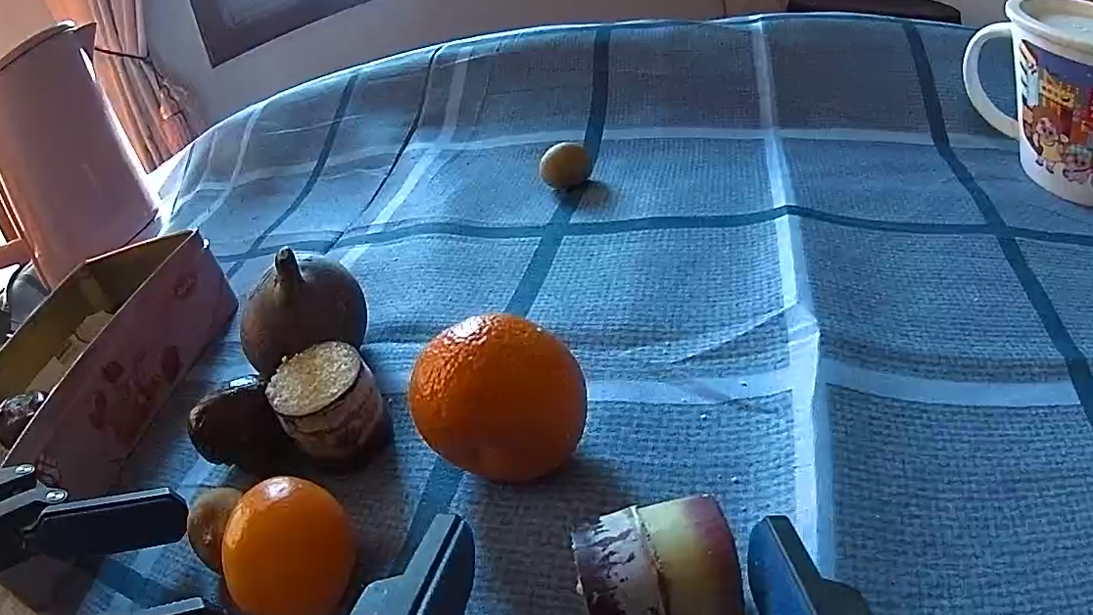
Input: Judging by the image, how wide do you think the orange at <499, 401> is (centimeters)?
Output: 4.6 centimeters
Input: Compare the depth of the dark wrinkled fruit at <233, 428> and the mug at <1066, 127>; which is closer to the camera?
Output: The dark wrinkled fruit
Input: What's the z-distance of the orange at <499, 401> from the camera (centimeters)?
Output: 14.2 centimeters
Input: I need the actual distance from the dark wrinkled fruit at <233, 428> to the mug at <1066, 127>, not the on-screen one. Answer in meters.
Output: 0.380 meters
